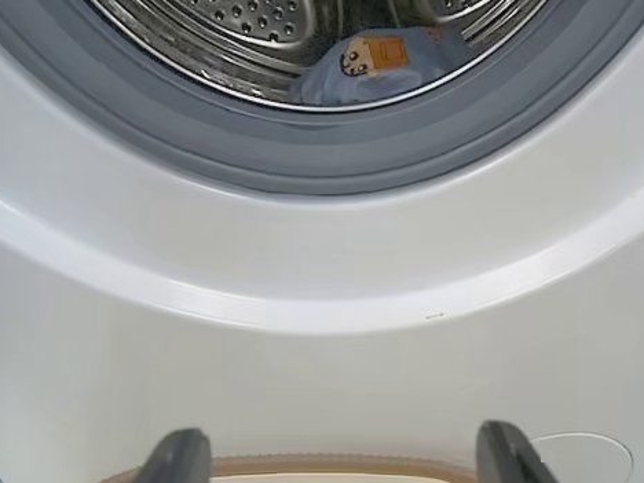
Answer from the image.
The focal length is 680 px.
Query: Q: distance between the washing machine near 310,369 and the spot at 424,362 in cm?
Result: about 6.9 cm
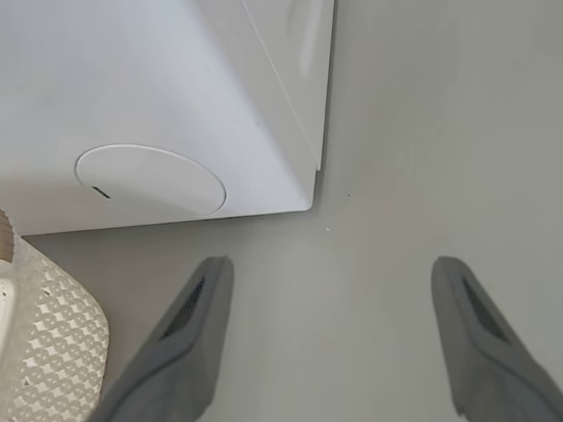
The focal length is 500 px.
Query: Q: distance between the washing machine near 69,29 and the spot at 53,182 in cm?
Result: about 17.2 cm
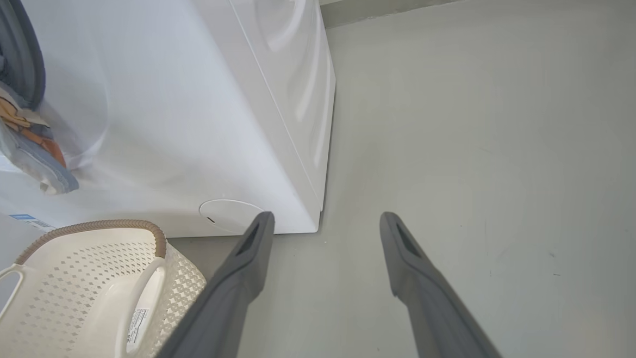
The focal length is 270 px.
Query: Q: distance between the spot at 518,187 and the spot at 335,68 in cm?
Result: about 47.8 cm
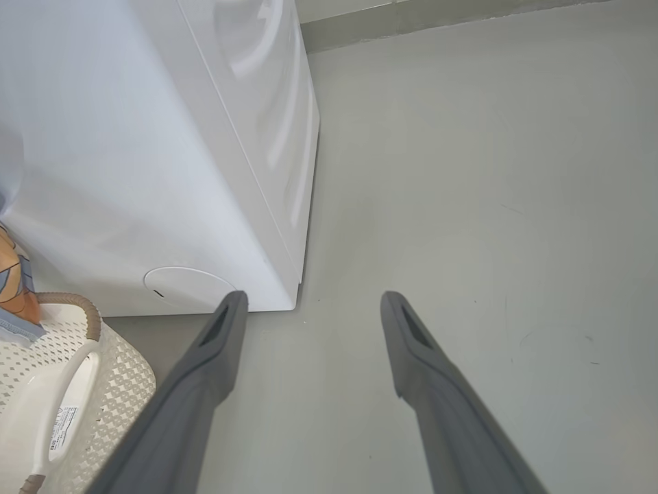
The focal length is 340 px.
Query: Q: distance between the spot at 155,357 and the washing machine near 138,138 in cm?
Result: about 31.6 cm
